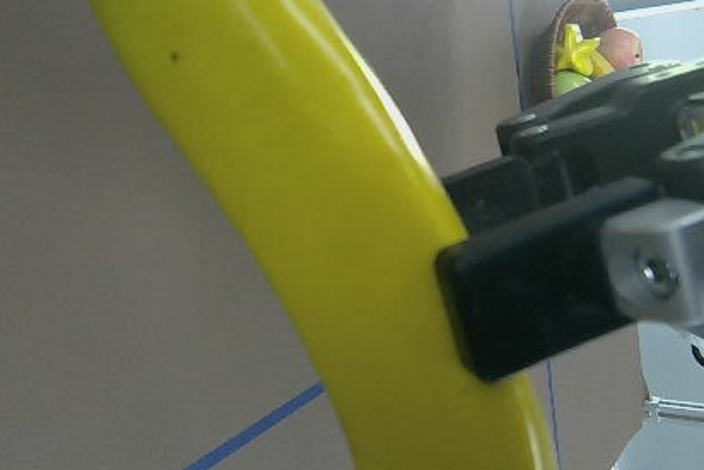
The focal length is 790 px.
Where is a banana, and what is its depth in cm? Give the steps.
Pixel: (228, 40)
Edge pixels: (252, 247), (428, 164)
Size in the image = sqrt((428 - 252)^2 + (247 - 164)^2) = 195 px
Actual size: about 3.4 cm
Distance from the camera = focal length * actual size / size in the image = 790 * 3.4 / 195 = 13.8 cm
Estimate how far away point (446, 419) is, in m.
0.137
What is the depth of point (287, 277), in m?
0.139
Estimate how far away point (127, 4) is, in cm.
13.5
